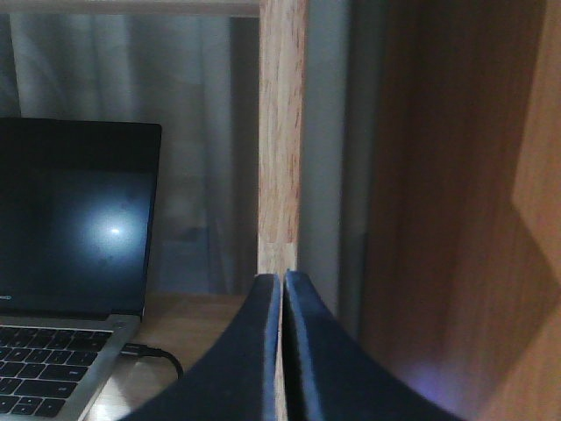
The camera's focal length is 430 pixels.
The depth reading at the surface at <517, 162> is 32.0 centimeters.
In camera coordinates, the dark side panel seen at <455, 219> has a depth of 40.1 centimeters.
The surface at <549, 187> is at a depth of 29.0 centimeters.
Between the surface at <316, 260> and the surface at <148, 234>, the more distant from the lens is the surface at <316, 260>.
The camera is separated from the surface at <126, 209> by 49.2 centimeters.
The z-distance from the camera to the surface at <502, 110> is 33.7 centimeters.
